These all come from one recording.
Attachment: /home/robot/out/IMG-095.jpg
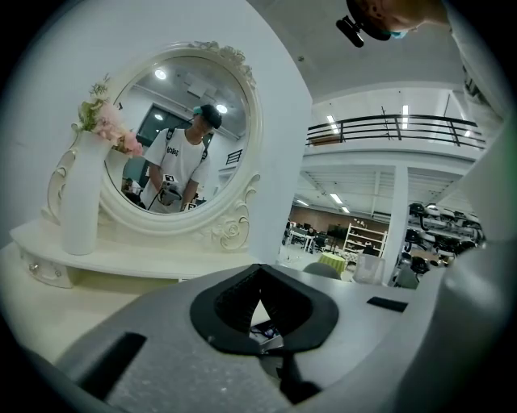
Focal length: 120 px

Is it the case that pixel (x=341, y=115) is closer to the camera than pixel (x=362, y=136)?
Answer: No.
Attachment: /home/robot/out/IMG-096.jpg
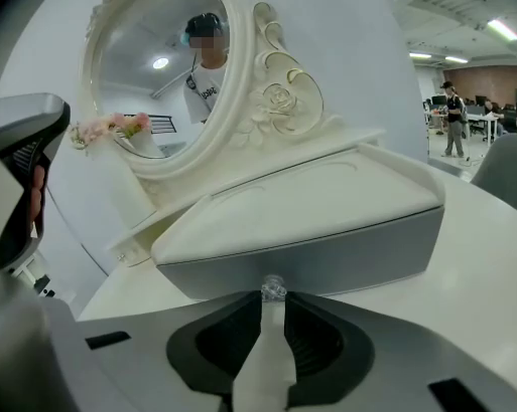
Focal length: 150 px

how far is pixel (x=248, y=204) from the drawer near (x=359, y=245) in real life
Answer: 11cm.
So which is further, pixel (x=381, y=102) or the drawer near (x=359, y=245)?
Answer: Pixel (x=381, y=102).
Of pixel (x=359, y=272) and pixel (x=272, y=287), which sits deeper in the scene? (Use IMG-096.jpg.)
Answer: Pixel (x=272, y=287).
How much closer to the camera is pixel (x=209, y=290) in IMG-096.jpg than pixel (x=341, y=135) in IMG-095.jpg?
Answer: 221cm.
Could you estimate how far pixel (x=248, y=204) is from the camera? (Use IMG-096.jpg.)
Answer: 16cm.
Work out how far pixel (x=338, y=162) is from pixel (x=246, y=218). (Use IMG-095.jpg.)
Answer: 267cm.
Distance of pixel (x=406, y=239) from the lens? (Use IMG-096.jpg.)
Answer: 7cm.
